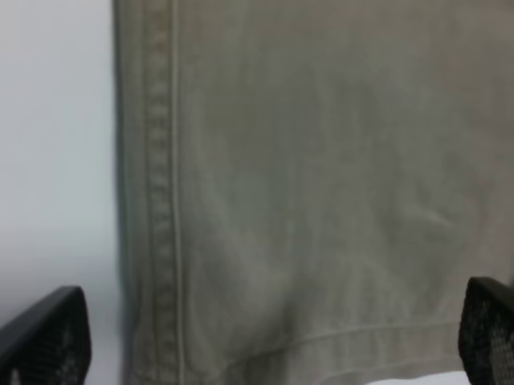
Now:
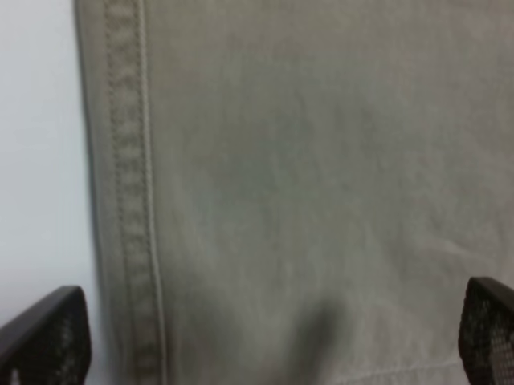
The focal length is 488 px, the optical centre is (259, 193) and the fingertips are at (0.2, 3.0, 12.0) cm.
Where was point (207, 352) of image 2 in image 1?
[216, 298]
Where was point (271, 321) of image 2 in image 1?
[273, 275]
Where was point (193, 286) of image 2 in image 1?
[208, 238]
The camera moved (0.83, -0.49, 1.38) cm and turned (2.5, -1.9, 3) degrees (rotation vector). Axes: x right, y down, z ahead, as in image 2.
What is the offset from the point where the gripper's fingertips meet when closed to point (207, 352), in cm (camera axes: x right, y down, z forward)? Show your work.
Match in image 1: (216, 298)
Lens distortion: small
Corrected for the turn = (216, 298) rotated by (-2.5, 1.9, -3) degrees = (238, 322)
Shift in x = 238 - 207 = 31 px
Pixels from centre = 238 - 259 = -21 px
Depth = (focal length × move right - pixels from centre × move ahead) / shift = (488 × 0.83 - (-21) × 1.38) / 31 = (405.04 - (-28.98)) / 31 = 434.02 / 31 = 14.0 cm
Right of the camera = (x - centre x) × depth / focal length = (207 - 259) × 14.0 / 488 = -1.5 cm
Down from the camera = (y - centre y) × depth / focal length = (352 - 193) × 14.0 / 488 = 4.6 cm
Offset = (right, down, depth) - fingertips = (-1.5, 4.6, 14.0) - (0.2, 3.0, 12.0) = (-1.7, 1.6, 2.0) cm
Between the fingers? no
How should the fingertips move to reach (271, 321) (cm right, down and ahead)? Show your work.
Match in image 1: (273, 275)
Lens distortion: small
Corrected for the turn = (273, 275) rotated by (-2.5, 1.9, -3) degrees = (294, 296)
Shift in y = 296 - 321 = -25 px
Pixels from centre = 296 - 193 = 103 px
Depth = (focal length × move down - pixels from centre × move ahead) / shift = (488 × (-0.49) - 103 × 1.38) / (-25) = (-239.12 - 142.14) / (-25) = -381.26 / (-25) = 15.3 cm
Right of the camera = (x - centre x) × depth / focal length = (271 - 259) × 15.3 / 488 = 0.4 cm
Down from the camera = (y - centre y) × depth / focal length = (321 - 193) × 15.3 / 488 = 4.0 cm
Offset = (right, down, depth) - fingertips = (0.4, 4.0, 15.3) - (0.2, 3.0, 12.0) = (0.2, 1.0, 3.3) cm
Between the fingers? no
